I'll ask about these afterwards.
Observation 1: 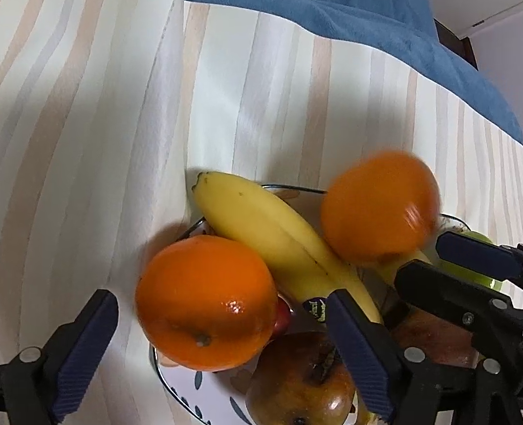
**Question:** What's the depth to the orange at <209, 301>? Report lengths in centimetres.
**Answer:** 13.1

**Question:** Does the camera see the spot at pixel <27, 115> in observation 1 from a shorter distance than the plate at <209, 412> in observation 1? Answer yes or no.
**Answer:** yes

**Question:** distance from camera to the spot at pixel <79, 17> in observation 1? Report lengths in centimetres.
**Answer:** 14.1

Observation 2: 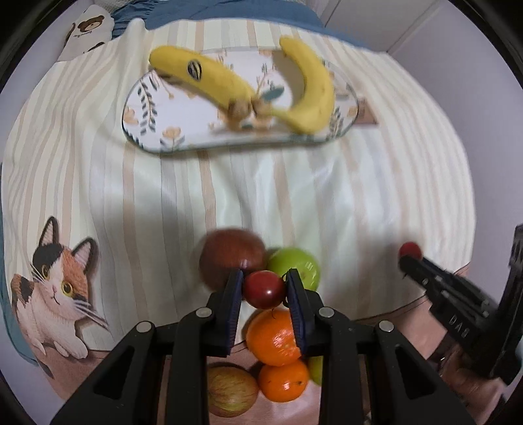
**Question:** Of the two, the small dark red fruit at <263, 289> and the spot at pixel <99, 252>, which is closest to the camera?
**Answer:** small dark red fruit at <263, 289>

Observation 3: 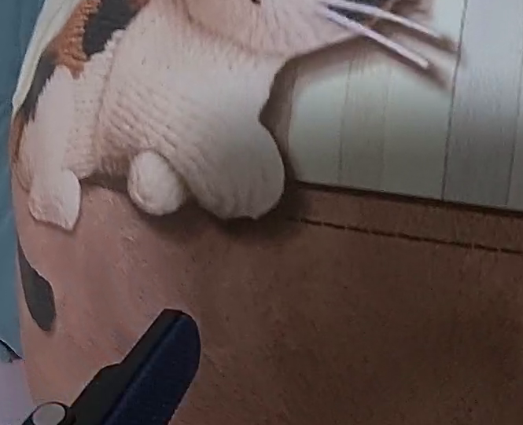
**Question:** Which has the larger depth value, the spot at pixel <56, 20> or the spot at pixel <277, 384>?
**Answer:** spot at pixel <56, 20>

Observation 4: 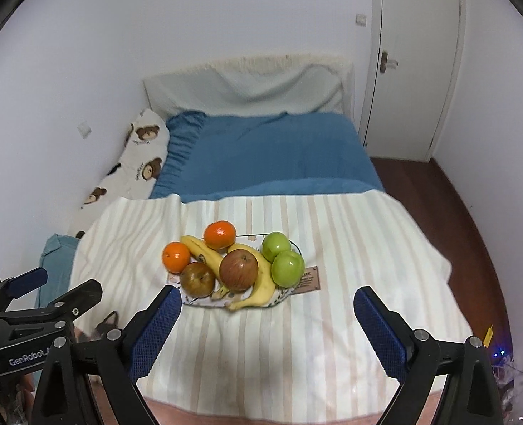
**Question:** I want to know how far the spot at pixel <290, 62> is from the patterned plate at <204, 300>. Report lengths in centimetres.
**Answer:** 151.4

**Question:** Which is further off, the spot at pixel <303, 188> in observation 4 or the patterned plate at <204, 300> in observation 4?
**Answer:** spot at pixel <303, 188> in observation 4

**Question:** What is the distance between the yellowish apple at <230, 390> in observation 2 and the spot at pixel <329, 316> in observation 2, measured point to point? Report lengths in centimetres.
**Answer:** 17.5

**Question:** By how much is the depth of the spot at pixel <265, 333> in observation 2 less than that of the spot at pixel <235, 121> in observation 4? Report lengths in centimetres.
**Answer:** 130.8

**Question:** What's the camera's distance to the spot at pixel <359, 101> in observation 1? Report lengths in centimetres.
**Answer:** 21.9

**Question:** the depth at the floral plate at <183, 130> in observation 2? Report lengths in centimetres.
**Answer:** 19.3

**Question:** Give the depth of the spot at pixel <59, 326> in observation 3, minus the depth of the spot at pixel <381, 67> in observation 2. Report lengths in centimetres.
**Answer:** -9.4

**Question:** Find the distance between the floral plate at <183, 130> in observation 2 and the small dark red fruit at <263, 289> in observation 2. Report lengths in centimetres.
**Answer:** 18.0

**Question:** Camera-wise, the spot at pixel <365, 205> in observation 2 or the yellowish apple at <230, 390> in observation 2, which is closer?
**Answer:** yellowish apple at <230, 390> in observation 2

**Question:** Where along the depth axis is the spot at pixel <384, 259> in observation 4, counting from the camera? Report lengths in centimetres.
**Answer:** 37.5

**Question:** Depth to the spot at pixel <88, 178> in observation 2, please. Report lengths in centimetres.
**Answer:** 15.9

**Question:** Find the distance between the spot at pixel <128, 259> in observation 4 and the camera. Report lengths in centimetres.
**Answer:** 43.9

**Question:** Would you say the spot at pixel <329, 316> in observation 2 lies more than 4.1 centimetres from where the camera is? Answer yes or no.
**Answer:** yes

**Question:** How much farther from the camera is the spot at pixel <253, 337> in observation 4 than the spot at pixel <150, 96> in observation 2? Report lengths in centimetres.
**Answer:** 15.0

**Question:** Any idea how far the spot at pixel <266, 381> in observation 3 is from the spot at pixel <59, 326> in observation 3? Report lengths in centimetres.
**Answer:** 12.3

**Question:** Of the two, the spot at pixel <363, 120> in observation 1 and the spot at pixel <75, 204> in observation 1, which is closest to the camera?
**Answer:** spot at pixel <75, 204> in observation 1

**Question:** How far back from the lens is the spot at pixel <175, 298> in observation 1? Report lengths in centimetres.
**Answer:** 13.2

